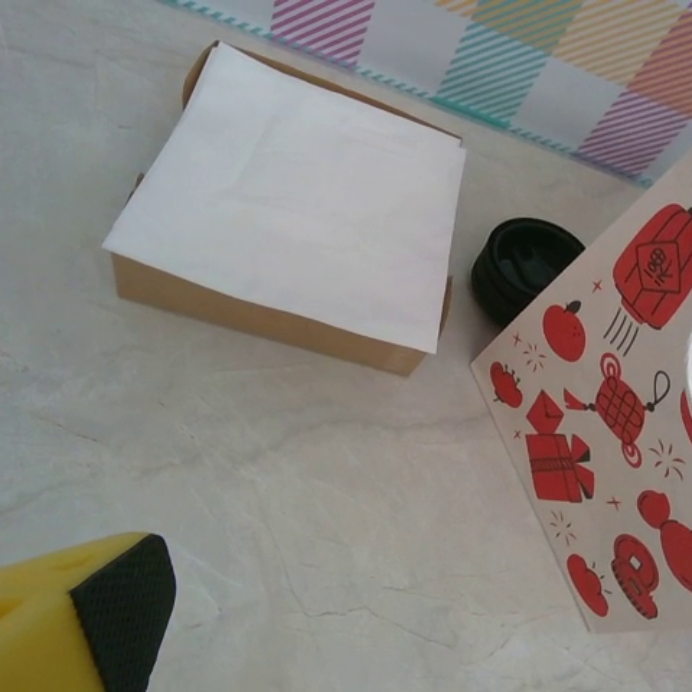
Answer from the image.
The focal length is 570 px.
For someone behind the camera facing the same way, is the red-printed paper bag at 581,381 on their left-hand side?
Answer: No
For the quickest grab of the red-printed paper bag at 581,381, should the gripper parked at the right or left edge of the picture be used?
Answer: Right
